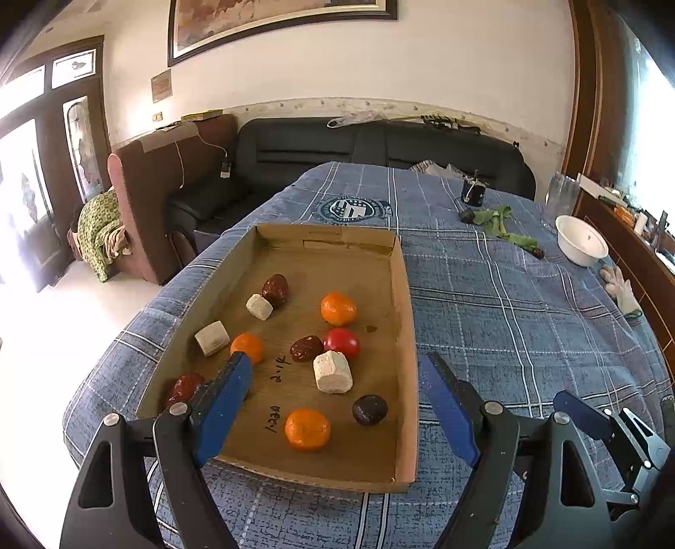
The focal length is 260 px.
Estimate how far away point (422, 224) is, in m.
0.43
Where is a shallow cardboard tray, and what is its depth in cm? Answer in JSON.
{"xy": [359, 262], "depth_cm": 34.8}
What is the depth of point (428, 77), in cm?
110.8
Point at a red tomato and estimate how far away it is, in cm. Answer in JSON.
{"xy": [341, 340], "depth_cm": 21.9}
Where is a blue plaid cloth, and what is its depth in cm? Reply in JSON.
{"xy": [528, 328], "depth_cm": 25.9}
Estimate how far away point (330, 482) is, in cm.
12.0
